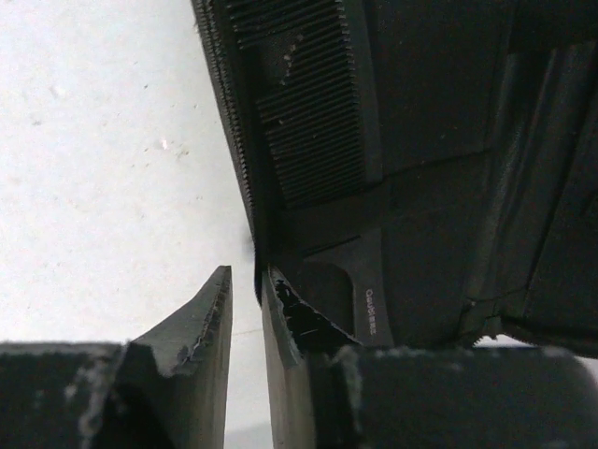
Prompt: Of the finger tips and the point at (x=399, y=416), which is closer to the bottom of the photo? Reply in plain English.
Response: The point at (x=399, y=416) is closer to the bottom edge than the finger tips.

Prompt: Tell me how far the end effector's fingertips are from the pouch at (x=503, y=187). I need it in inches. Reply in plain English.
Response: The distance from the fingertips to the pouch at (x=503, y=187) is 4.0 inches.

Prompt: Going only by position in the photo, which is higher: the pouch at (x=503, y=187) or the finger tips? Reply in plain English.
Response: In the photo, the pouch at (x=503, y=187) appears higher than the finger tips.

